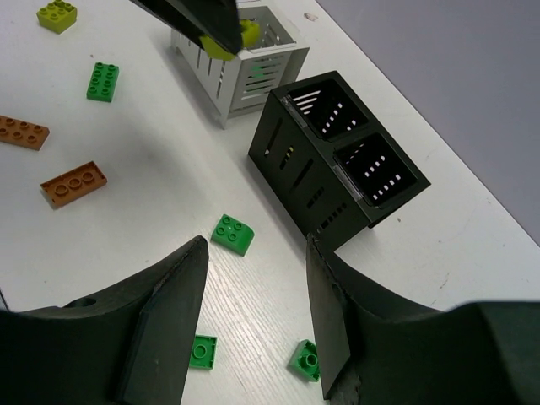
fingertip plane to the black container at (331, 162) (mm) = 180
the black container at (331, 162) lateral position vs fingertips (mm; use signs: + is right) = +70
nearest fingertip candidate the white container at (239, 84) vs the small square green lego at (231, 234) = small square green lego
